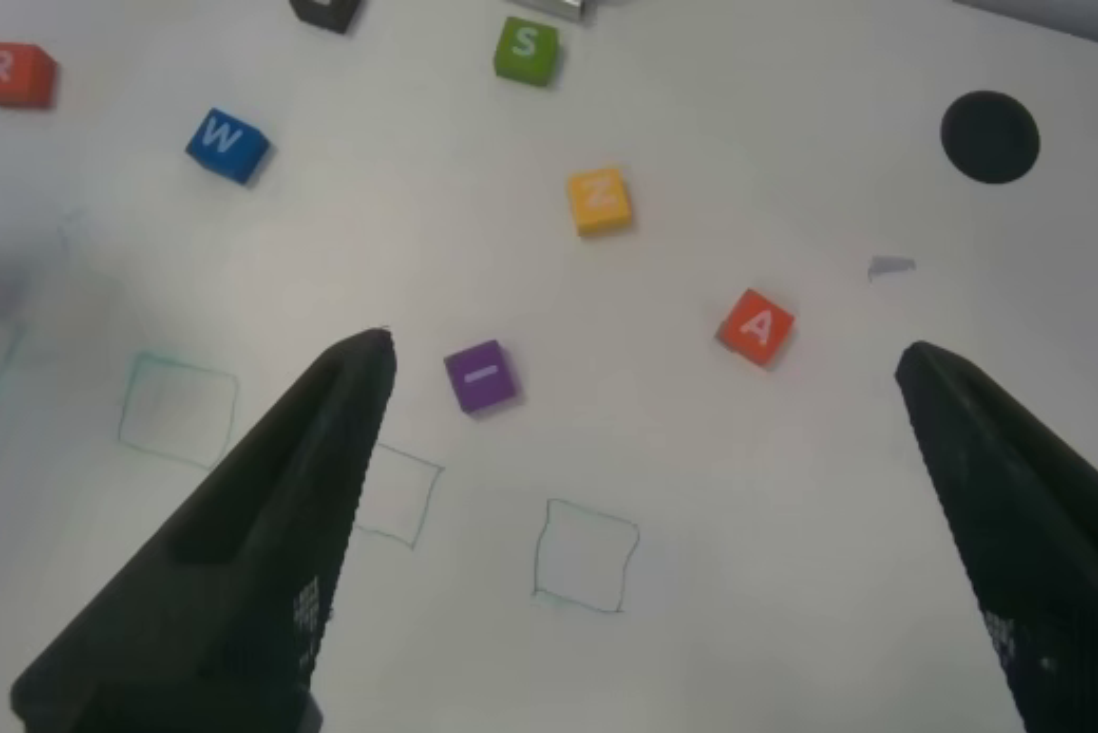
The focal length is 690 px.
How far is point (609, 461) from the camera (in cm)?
36.5
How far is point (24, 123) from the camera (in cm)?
38.3
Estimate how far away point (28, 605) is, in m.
0.343
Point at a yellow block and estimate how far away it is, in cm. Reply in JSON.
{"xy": [598, 199], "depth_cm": 37.0}
